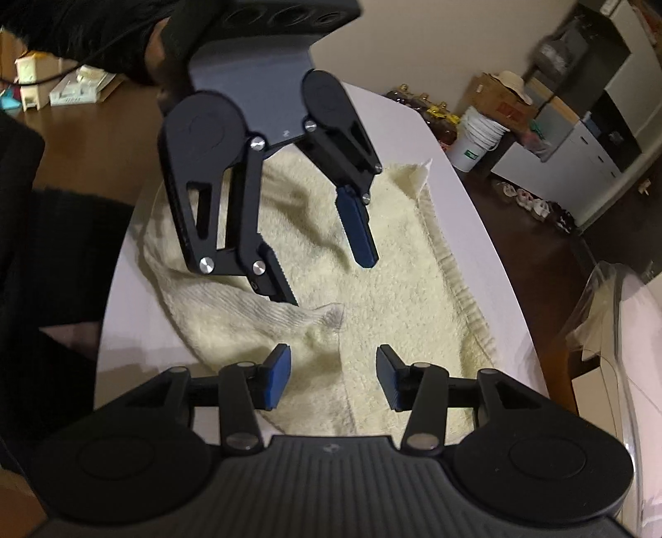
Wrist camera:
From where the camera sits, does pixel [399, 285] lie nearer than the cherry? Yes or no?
Cherry not visible

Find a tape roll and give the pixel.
No tape roll visible

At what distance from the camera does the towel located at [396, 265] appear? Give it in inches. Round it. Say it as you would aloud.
Ten inches

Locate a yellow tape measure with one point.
Can't see any yellow tape measure

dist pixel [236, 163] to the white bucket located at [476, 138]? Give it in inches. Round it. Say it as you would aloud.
Seventy-nine inches

